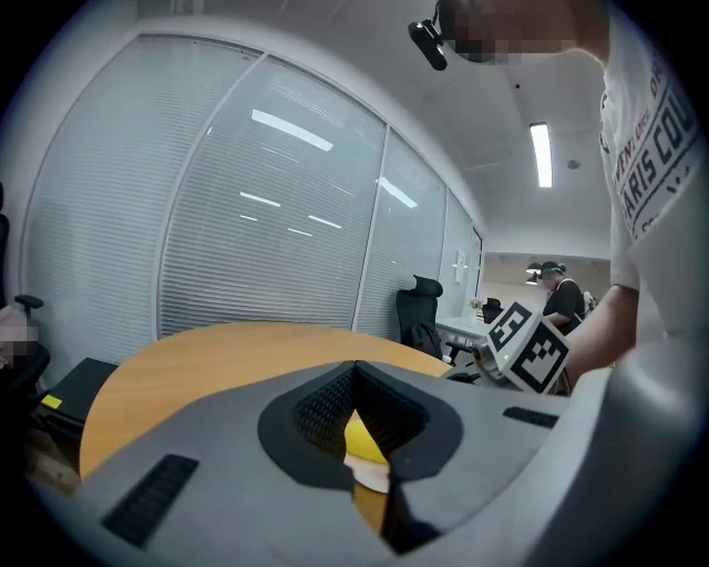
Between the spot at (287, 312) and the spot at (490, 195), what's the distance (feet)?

13.4

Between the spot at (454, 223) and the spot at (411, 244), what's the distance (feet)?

3.5

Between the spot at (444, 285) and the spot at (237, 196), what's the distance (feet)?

6.8

